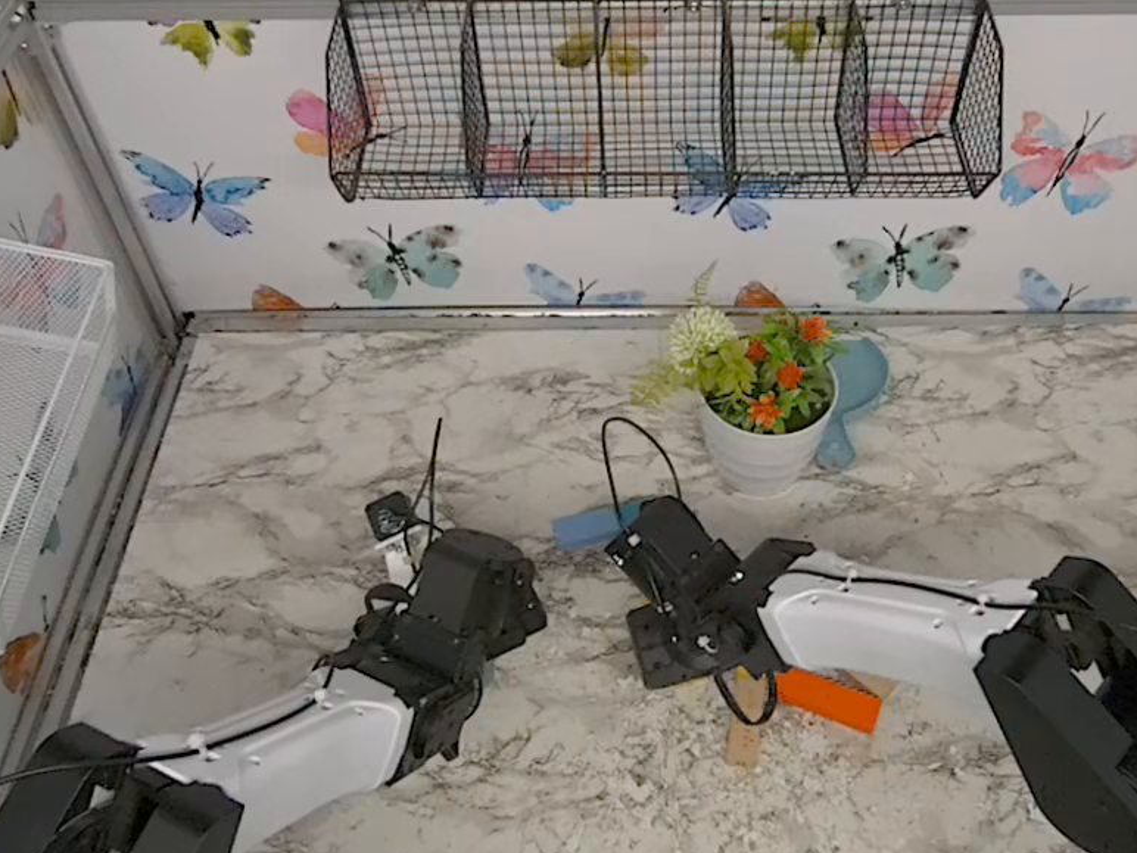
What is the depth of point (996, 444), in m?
1.139
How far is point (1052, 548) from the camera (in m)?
1.063
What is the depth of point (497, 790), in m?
0.903
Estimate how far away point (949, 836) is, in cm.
88.1
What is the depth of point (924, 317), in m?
1.273
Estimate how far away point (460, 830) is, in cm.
88.5
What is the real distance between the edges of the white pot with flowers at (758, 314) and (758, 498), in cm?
19.5
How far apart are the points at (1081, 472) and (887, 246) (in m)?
0.314
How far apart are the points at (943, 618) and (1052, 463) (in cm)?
58.4
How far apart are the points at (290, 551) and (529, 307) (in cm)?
39.5
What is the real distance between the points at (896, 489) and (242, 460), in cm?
65.3
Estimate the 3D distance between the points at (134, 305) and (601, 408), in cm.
52.1
